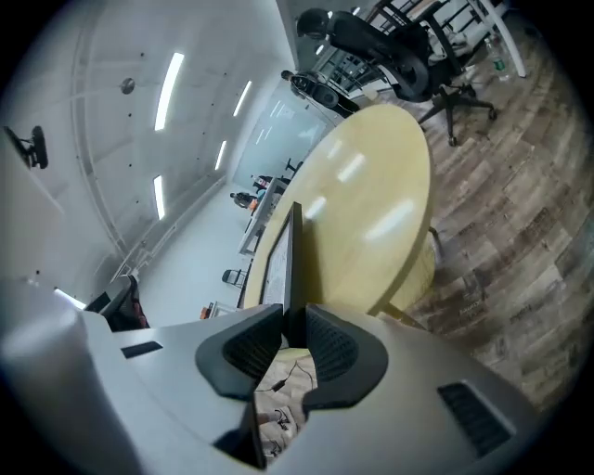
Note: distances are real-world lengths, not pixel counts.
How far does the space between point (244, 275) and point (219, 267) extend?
32.80 inches

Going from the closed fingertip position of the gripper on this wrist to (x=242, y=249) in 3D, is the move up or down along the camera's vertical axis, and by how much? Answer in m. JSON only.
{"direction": "down", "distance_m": 0.085}

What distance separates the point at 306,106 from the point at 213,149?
4043 mm

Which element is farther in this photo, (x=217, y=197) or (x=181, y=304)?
(x=217, y=197)

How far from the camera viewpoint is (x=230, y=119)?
429.2cm

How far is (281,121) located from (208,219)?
14.853ft

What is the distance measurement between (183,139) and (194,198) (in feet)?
6.969

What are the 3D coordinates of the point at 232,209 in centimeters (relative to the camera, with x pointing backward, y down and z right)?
(-558.8, -107.7, -263.7)

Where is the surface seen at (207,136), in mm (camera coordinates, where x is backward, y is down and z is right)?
(-4050, -3605, -3220)

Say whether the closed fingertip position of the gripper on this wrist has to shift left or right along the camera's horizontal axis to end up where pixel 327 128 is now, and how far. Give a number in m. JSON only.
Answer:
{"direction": "right", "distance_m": 1.101}

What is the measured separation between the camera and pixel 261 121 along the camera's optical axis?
4.362 metres

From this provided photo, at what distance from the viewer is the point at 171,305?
8.823 feet

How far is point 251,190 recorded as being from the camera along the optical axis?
6556mm

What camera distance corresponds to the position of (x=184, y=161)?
11.847 feet

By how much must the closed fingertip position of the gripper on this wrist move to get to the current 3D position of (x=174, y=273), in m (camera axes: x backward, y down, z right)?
(-3.056, 1.034, -3.400)

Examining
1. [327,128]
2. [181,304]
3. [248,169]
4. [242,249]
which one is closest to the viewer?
[242,249]

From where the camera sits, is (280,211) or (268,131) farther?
(268,131)

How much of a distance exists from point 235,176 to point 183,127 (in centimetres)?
343.6

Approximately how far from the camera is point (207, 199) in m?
5.119

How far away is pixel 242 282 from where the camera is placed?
417.0 centimetres

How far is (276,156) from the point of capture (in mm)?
5278

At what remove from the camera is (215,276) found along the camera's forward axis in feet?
12.573

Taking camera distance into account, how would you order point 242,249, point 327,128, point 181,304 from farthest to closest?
point 327,128, point 181,304, point 242,249

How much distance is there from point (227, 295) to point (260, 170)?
5078 mm

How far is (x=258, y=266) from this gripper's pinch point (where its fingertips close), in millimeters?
394

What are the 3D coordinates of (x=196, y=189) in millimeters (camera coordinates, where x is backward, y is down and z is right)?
(-4705, -1763, -3864)

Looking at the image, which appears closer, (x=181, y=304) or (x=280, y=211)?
(x=280, y=211)
